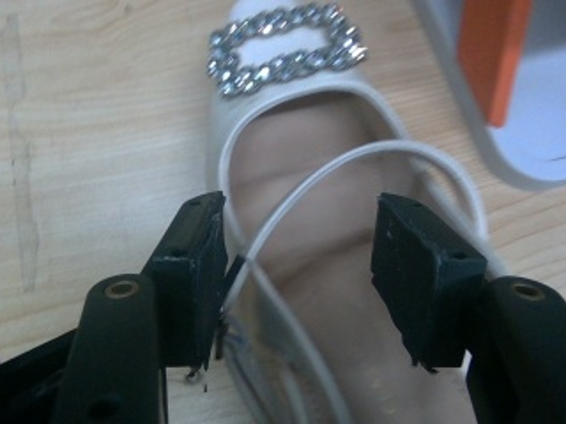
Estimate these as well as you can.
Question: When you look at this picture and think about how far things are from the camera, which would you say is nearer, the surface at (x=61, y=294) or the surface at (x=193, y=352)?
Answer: surface at (x=193, y=352)

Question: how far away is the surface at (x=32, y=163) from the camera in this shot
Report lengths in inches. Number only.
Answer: 6.9

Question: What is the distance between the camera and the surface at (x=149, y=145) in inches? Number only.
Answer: 7.0

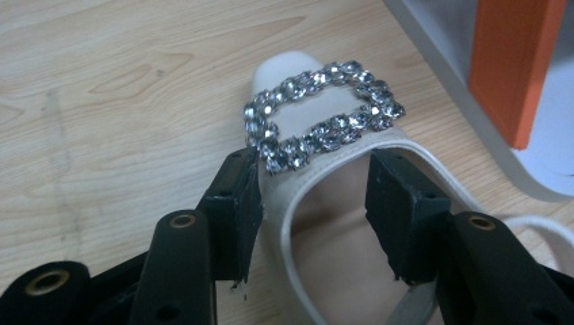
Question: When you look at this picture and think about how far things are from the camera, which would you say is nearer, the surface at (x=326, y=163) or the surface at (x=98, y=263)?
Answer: surface at (x=326, y=163)

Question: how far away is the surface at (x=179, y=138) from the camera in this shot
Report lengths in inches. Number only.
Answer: 6.1

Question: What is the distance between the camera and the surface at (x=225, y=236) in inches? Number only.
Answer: 2.9

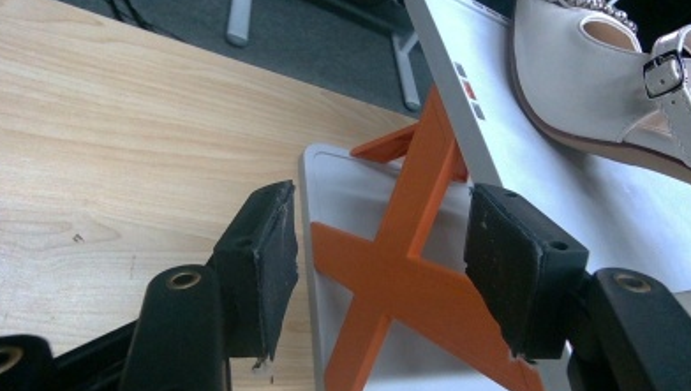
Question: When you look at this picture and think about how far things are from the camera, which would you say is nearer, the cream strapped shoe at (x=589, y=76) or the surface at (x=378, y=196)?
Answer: cream strapped shoe at (x=589, y=76)

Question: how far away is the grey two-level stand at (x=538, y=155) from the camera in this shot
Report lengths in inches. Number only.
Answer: 6.9

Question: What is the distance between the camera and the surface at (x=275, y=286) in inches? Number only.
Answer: 3.3

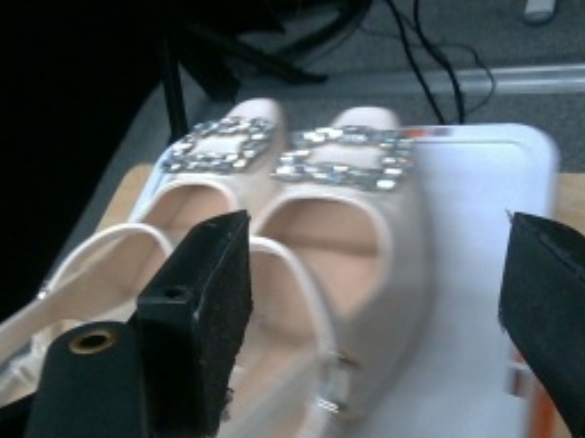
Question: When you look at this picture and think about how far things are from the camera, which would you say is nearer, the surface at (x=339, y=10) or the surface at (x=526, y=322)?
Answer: surface at (x=526, y=322)

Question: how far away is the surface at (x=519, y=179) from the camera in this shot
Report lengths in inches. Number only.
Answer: 8.6

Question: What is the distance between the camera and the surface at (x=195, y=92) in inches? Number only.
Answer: 69.5

